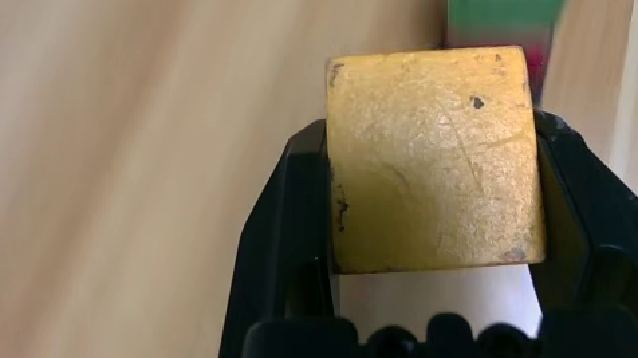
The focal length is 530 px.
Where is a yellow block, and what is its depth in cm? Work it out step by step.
Position in the image: (437, 162)
Edges: (427, 52), (440, 268)
Size in pixels = √((440 − 427)² + (268 − 52)²) = 216 px
Real size ≈ 4.2 cm
Distance = focal length × real size / size in pixels = 530 × 4.2 / 216 = 10.3 cm
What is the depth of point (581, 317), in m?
0.061
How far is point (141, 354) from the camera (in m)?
0.218
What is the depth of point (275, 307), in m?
0.074
